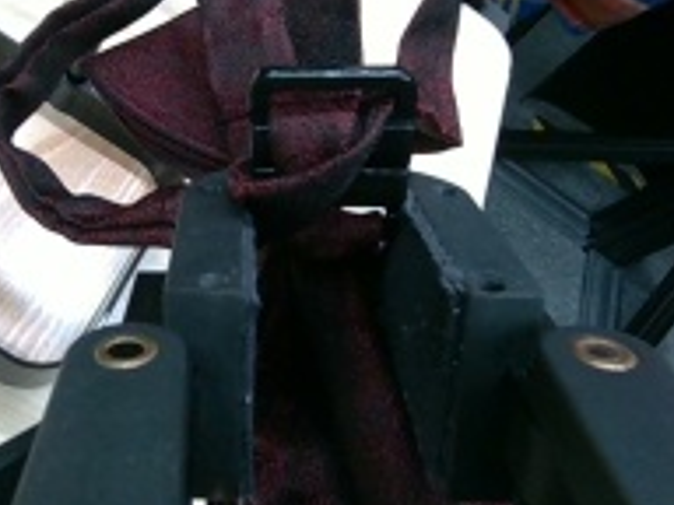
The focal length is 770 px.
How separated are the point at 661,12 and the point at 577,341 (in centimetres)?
135.5

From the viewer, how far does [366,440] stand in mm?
95

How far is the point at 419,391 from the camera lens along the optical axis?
8.9 cm

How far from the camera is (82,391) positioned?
0.210 ft

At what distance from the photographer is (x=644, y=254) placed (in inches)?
55.90

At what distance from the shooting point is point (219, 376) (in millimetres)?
75

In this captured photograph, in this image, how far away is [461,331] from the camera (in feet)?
0.256

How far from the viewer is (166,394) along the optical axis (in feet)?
0.211

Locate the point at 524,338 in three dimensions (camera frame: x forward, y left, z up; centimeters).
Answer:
(7.8, -1.8, -0.8)

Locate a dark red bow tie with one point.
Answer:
[282,99]

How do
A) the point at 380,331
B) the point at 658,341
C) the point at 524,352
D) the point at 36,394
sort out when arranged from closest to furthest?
the point at 524,352
the point at 380,331
the point at 36,394
the point at 658,341

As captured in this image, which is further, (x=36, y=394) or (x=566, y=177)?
(x=566, y=177)

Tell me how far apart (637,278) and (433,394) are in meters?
1.484

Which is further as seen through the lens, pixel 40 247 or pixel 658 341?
pixel 658 341

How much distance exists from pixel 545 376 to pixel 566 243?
1.400 meters

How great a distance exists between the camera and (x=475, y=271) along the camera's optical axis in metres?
0.080

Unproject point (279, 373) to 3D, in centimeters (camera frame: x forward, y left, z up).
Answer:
(10.5, 0.8, -1.6)
